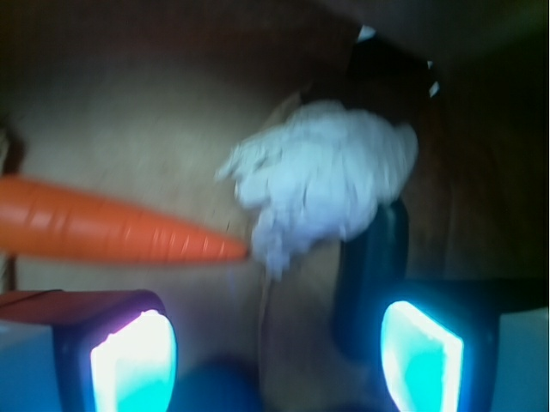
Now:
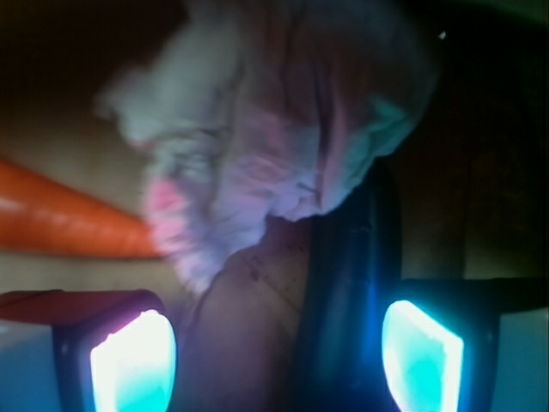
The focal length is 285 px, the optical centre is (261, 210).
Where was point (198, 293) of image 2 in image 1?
[269, 281]
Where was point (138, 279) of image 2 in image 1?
[229, 273]
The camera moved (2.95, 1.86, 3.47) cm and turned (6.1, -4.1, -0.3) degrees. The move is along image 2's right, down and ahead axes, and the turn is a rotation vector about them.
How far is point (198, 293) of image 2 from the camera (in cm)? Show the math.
Same point in image 1: (269, 281)
Lens distortion: small
Without the rotation = (269, 281) rotated by (-6.1, 4.1, 0.3) degrees = (290, 315)
Disparity in x = 290 − 198 = 92 px
Pixels from centre = 290 − 261 = 29 px
Depth = (focal length × move right − pixels from centre × move ahead) ÷ disparity = (285 × 2.95 − 29 × 3.47) ÷ 92 = (840.75 − 100.63) ÷ 92 = 740.12 ÷ 92 = 8.0 cm
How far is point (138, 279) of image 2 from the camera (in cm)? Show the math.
Same point in image 1: (229, 273)
Lens distortion: small
Without the rotation = (229, 273) rotated by (-6.1, 4.1, 0.3) degrees = (248, 305)
Disparity in x = 248 − 138 = 110 px
Pixels from centre = 248 − 261 = -13 px
Depth = (focal length × move right − pixels from centre × move ahead) ÷ disparity = (285 × 2.95 − (-13) × 3.47) ÷ 110 = (840.75 − (-45.11)) ÷ 110 = 885.86 ÷ 110 = 8.1 cm
